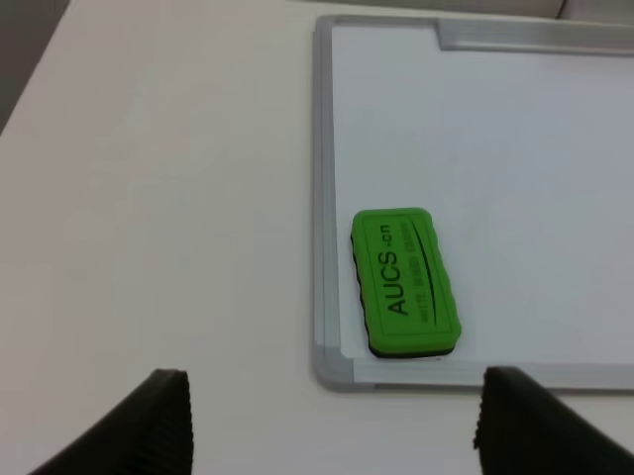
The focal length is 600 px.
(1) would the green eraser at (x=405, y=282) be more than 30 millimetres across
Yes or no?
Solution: yes
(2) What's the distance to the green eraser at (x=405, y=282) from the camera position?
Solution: 382 millimetres
